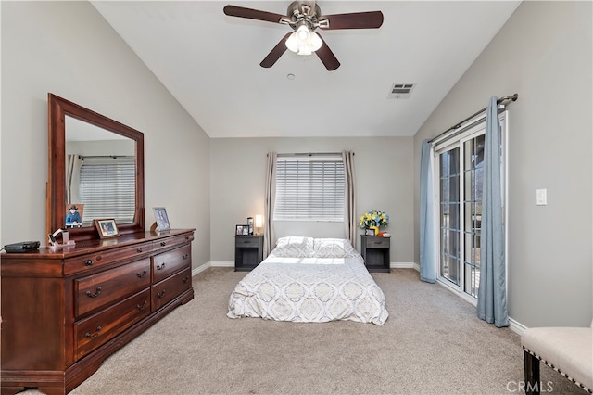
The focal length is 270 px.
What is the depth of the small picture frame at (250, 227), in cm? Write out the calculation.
Opposite edges: (250, 216), (251, 235)
Physical span ≈ 34.7 cm
Apparent span = sqrt((251 - 250)^2 + (235 - 216)^2) = 19 px
Distance from the camera = focal length * physical span / apparent span = 270 * 34.7 / 19 = 493.1 cm
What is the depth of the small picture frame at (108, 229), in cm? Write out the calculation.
Opposite edges: (96, 228), (117, 228)
Physical span ≈ 21.3 cm
Apparent span = 117 - 96 = 21 px
Distance from the camera = focal length * physical span / apparent span = 270 * 21.3 / 21 = 273.9 cm
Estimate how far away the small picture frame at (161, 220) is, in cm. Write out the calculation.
Opposite edges: (160, 206), (163, 231)
Physical span ≈ 30.7 cm
Apparent span = sqrt((163 - 160)^2 + (231 - 206)^2) = 25 px
Distance from the camera = focal length * physical span / apparent span = 270 * 30.7 / 25 = 331.6 cm
